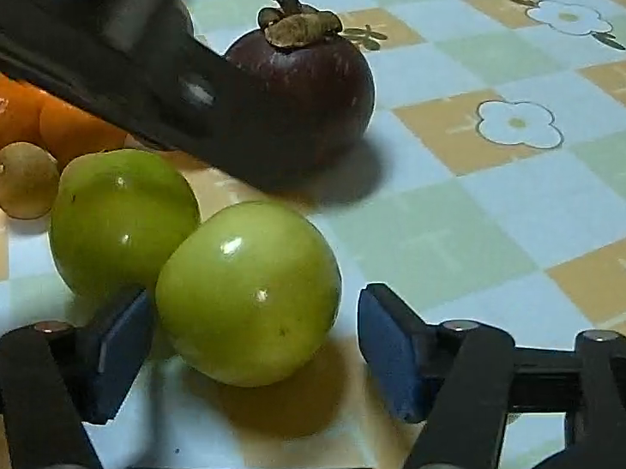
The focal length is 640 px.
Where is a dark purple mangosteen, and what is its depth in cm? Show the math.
Location: (307, 91)
Opposite edges: (259, 13), (365, 130)
Apparent span = √((365 - 259)² + (130 - 13)²) = 158 px
True span ≈ 5.7 cm
Distance from the camera = focal length × true span / apparent span = 640 × 5.7 / 158 = 23.1 cm
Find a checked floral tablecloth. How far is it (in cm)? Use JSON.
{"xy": [598, 176], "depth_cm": 23.1}
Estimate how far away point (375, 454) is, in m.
0.146
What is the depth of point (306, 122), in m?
0.218
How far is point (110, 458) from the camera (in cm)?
14.9
